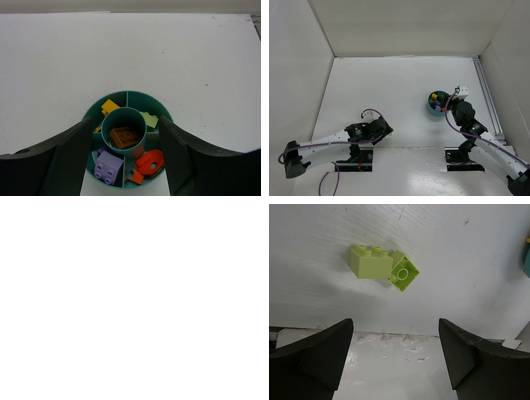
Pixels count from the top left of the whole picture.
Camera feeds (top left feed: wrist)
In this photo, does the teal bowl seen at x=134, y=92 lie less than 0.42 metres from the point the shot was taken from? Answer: Yes
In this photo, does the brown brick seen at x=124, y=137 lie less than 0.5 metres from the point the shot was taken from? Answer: Yes
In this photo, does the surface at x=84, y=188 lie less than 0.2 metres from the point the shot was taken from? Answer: No
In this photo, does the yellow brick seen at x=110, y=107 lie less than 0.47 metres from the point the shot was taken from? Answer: Yes
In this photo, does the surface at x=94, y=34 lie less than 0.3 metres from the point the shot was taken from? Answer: No
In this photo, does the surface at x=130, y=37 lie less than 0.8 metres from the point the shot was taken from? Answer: Yes
